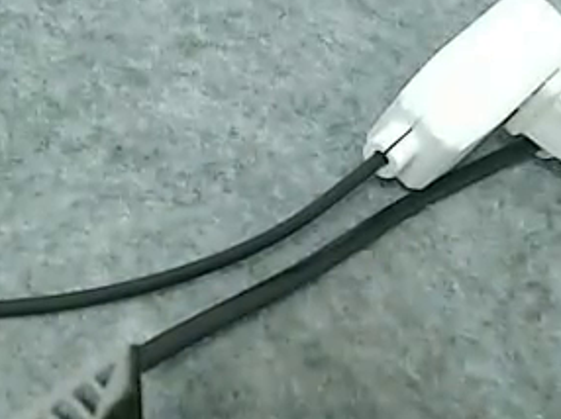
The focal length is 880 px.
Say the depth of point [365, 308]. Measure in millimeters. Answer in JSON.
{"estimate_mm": 197}
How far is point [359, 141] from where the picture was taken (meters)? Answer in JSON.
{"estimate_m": 0.223}
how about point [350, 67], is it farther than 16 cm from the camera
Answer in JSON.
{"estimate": true}
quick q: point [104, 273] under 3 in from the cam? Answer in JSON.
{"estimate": false}
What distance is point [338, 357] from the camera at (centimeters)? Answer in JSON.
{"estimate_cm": 18.9}
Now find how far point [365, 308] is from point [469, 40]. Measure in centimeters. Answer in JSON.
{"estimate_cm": 6.6}
